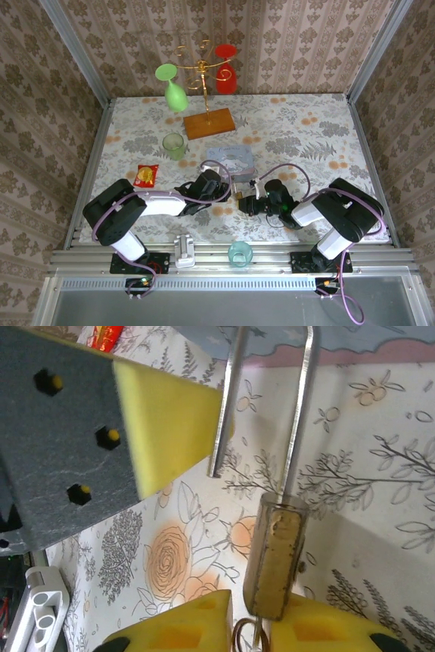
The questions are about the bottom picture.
Prompt: Which way is the pale blue tin located at 378,331 from the fingertips, left or right, and how far? In centimetres, please.
Response: right by 3.9 centimetres

Prompt: Is the fingertip distance to the brass padlock located at 274,559 shorter than 1 centimetre? Return a boolean.
Response: false

Prompt: if the hand moves 6 centimetres straight ahead, does it still fall short of the pale blue tin located at 378,331
Return a boolean.
Response: false

Prompt: Should the arm shift up or down, in the image from its camera, to be aimed at the pale blue tin located at 378,331?
Response: up

